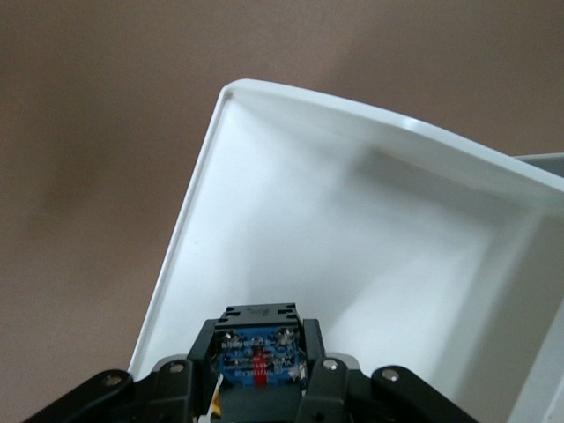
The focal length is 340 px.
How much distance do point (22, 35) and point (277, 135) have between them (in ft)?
0.906

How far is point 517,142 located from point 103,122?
395mm

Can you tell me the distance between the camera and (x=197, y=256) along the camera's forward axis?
0.588ft

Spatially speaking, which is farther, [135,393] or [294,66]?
[294,66]

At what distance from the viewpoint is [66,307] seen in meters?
0.324

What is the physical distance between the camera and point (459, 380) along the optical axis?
174 millimetres

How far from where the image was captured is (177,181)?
31.5 cm

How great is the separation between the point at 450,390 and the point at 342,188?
11.9 centimetres

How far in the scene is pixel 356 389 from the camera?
0.109 m

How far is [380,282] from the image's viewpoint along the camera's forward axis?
0.613 feet

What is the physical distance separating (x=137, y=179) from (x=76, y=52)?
0.394 ft

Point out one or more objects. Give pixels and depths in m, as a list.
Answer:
- red button (260, 354): 0.135 m

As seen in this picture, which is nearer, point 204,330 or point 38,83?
point 204,330

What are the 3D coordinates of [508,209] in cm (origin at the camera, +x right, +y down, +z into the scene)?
(10.8, -0.2, 16.3)

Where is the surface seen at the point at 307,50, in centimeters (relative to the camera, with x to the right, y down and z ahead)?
(2.2, -14.8, 31.0)

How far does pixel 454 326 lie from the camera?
179mm

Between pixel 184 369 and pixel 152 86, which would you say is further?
pixel 152 86

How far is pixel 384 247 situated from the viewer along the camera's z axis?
0.182 m
